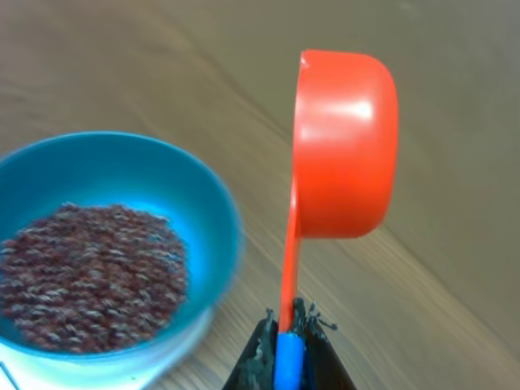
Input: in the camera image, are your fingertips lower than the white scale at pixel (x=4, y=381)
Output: no
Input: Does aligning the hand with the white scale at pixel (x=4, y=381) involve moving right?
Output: no
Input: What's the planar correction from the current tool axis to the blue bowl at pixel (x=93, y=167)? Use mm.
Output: 163 millimetres to the left and 23 millimetres down
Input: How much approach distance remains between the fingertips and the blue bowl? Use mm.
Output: 202 millimetres
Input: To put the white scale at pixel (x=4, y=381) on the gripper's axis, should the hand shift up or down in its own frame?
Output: down
